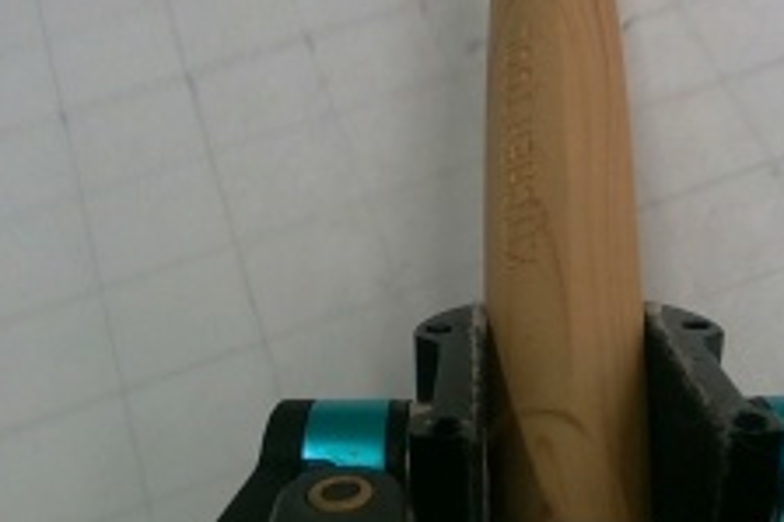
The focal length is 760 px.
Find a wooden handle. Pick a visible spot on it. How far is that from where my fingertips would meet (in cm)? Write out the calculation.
Where the fingertips would meet: at (544, 399), depth: about 11.2 cm
Wooden handle: at (561, 292), depth: about 8.7 cm
Forward = object depth - fingertip depth = 8.7 - 11.2 = -2.5 cm
Right of the fingertips: about 0.0 cm
Down from the fingertips: about -1.4 cm
Distance = sqrt(forward^2 + right^2 + down^2) = sqrt((-2.5)^2 + 0.0^2 + (-1.4)^2) = 2.9 cm
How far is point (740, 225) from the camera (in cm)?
13.2
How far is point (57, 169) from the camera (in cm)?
14.0
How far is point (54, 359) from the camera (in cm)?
12.6
